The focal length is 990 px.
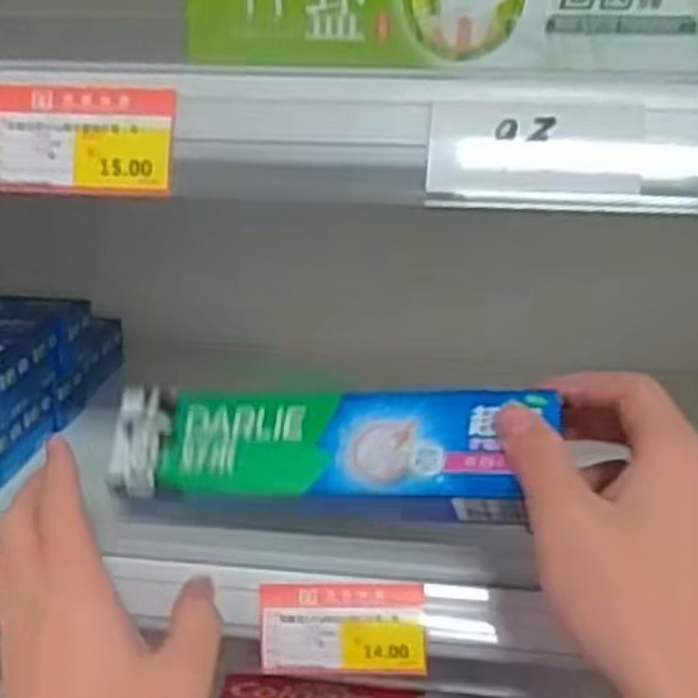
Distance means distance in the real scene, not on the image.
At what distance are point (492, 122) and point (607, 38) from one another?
59mm

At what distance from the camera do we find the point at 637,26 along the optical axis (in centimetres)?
37.3

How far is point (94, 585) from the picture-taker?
13.13 inches

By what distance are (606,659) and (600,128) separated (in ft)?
0.572

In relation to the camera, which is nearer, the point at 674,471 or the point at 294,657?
the point at 674,471

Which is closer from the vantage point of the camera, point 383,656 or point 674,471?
point 674,471

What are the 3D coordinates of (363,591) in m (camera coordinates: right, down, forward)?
(0.006, 0.104, 0.415)

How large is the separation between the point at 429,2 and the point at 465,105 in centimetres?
5.0

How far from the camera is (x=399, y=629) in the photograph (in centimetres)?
40.8

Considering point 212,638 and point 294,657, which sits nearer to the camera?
point 212,638

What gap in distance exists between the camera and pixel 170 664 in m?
0.327

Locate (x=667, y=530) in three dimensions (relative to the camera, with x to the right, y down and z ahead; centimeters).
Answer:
(10.1, 5.9, 31.9)

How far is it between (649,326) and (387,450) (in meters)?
0.465

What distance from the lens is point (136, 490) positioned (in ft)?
1.351

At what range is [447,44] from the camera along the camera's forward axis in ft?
1.246

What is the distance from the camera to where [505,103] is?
1.151 feet

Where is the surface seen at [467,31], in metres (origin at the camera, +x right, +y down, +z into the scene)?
(0.042, -0.112, 0.378)

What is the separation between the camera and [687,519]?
322mm

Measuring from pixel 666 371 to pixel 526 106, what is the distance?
0.489 metres

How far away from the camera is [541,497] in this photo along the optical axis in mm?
342

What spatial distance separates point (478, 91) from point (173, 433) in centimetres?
18.2
